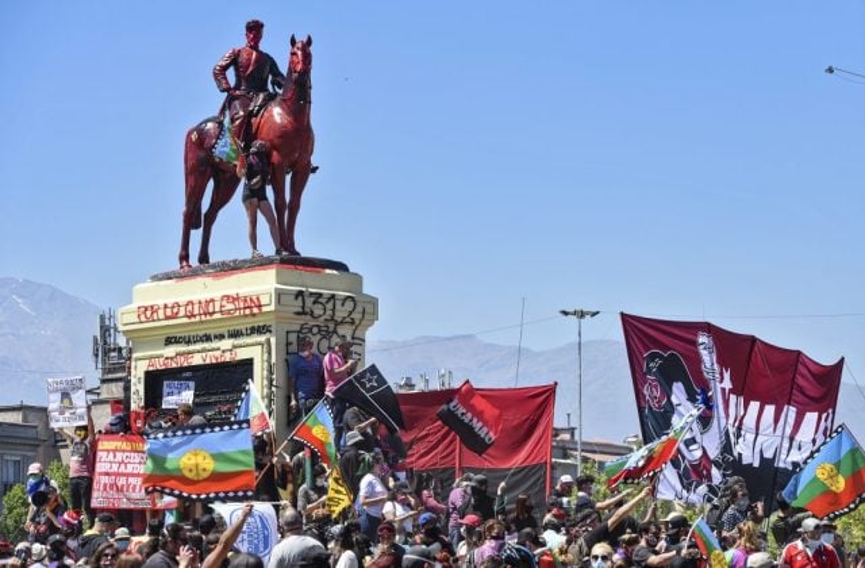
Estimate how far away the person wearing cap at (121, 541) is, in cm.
2118.8
